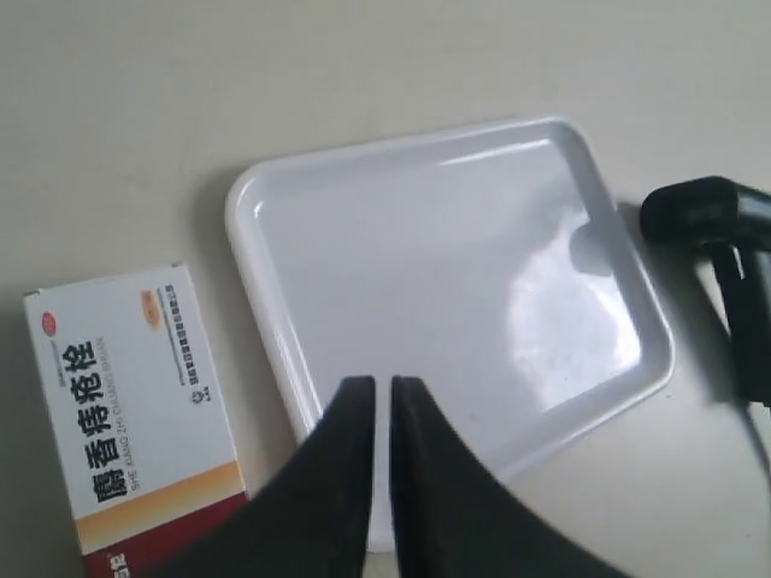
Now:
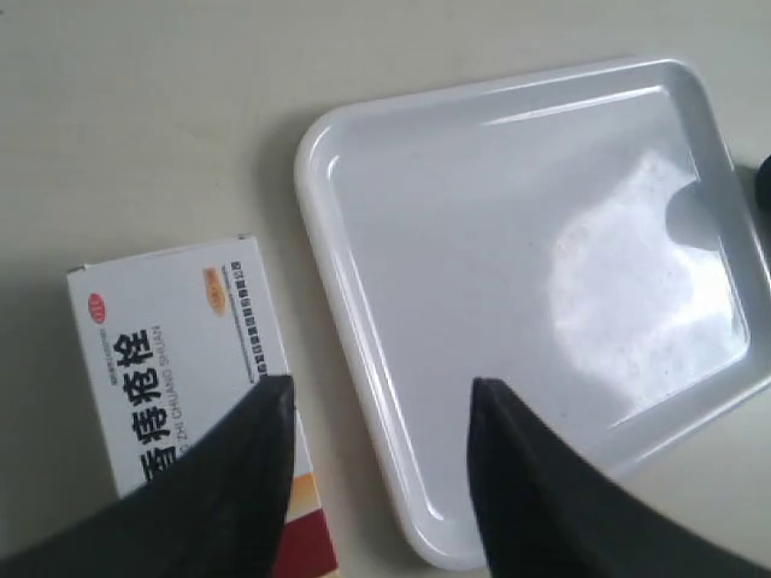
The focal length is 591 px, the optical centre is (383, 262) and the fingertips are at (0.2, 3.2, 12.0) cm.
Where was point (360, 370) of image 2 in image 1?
[285, 378]
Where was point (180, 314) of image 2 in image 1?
[120, 329]
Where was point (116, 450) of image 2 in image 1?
[63, 442]
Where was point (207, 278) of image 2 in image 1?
[144, 299]
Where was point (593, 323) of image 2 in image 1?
[498, 336]
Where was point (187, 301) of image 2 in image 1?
[126, 318]
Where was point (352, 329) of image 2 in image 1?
[277, 344]
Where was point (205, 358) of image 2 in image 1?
[142, 365]
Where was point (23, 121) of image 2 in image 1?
out of view
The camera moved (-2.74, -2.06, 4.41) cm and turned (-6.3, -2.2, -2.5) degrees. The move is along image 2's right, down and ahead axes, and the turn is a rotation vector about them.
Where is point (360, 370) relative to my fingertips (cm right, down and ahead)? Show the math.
In image 1: (285, 378)
Lens distortion: small
With the camera's turn undone = (285, 378) rotated by (6.3, 2.2, 2.5) degrees = (306, 307)
Shift in y = 307 - 370 = -63 px
Pixels from centre = 307 - 262 = 45 px
Depth = (focal length * move down - pixels from centre * move ahead) / shift = (591 * (-2.06) - 45 * 4.41) / (-63) = (-1217.46 - 198.45) / (-63) = -1415.91 / (-63) = 22.5 cm
Right of the camera = (x - centre x) * depth / focal length = (360 - 383) * 22.5 / 591 = -0.9 cm
Down from the camera = (y - centre y) * depth / focal length = (370 - 262) * 22.5 / 591 = 4.1 cm
From the fingertips = (right, down, depth) - fingertips = (-0.9, 4.1, 22.5) - (0.2, 3.2, 12.0) = (-1.1, 0.9, 10.5) cm
Between the fingers? no
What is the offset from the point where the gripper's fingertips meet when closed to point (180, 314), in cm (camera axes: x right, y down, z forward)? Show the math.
In image 1: (120, 329)
Lens distortion: small
With the camera's turn undone = (120, 329) rotated by (6.3, 2.2, 2.5) degrees = (147, 252)
Shift in y = 252 - 314 = -62 px
Pixels from centre = 252 - 262 = -10 px
Depth = (focal length * move down - pixels from centre * move ahead) / shift = (591 * (-2.06) - (-10) * 4.41) / (-62) = (-1217.46 - (-44.1)) / (-62) = -1173.36 / (-62) = 18.9 cm
Right of the camera = (x - centre x) * depth / focal length = (180 - 383) * 18.9 / 591 = -6.5 cm
Down from the camera = (y - centre y) * depth / focal length = (314 - 262) * 18.9 / 591 = 1.7 cm
From the fingertips = (right, down, depth) - fingertips = (-6.5, 1.7, 18.9) - (0.2, 3.2, 12.0) = (-6.7, -1.5, 6.9) cm
Between the fingers? no
